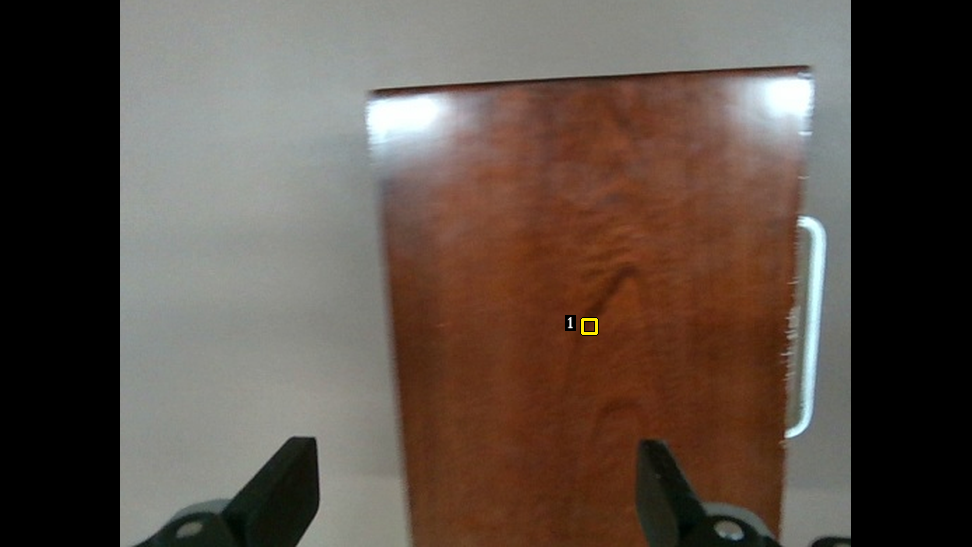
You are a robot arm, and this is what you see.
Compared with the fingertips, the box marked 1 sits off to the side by 6 centimetres right.
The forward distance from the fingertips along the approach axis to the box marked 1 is 18 centimetres.
